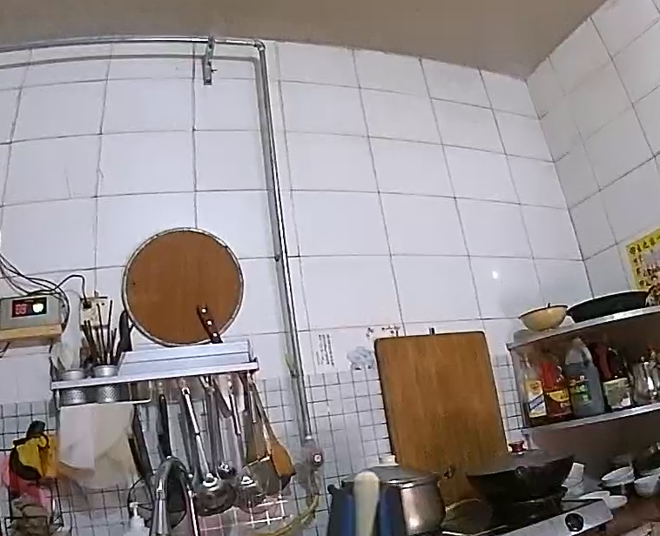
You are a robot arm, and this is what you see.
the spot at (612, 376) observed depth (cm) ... 167.6
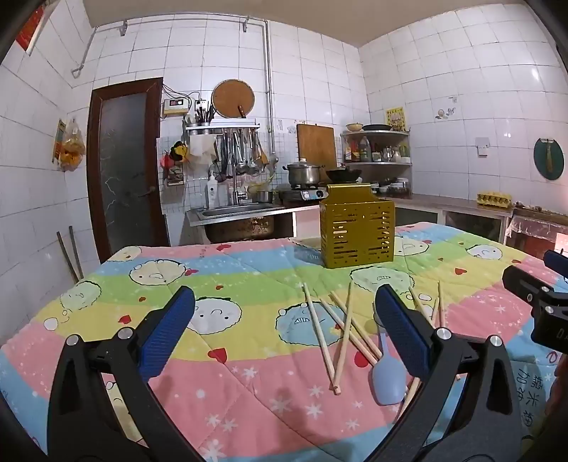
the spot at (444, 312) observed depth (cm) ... 22.2
